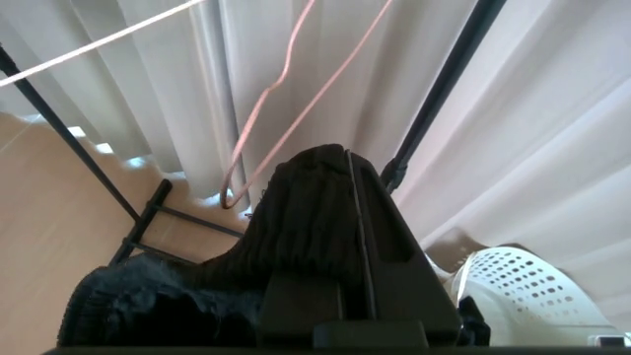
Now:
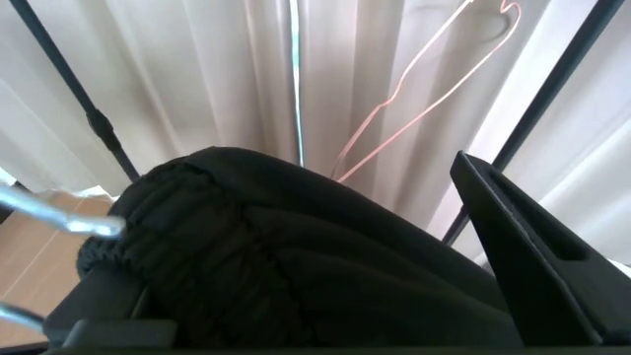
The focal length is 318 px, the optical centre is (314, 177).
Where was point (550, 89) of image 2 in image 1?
[461, 49]
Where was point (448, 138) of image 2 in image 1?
[392, 104]
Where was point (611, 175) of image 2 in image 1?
[559, 169]
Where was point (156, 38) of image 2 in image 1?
out of view
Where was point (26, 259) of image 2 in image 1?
out of view
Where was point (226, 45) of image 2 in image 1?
out of view
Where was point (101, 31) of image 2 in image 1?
out of view
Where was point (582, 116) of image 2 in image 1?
[534, 98]
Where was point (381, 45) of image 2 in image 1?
out of view
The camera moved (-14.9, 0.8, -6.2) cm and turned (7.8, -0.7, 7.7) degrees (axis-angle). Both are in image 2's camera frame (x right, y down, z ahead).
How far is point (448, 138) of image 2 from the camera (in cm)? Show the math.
Same point in image 1: (392, 104)
Lens distortion: small
Corrected for the turn = (392, 104) rotated by (-7.8, 0.7, -7.7) degrees = (387, 138)
Shift in x = 387 − 448 = -61 px
Pixels from centre = 387 − 314 = 73 px
Depth = (focal length × move right − pixels from centre × move ahead) / shift = (318 × (-14.9) − 73 × (-6.2)) / (-61) = (-4738.2 − (-452.6)) / (-61) = -4285.6 / (-61) = 70.3 cm
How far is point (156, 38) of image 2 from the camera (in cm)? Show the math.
Same point in image 1: out of view, so can't triangulate
Depth ≈ 68.1 cm
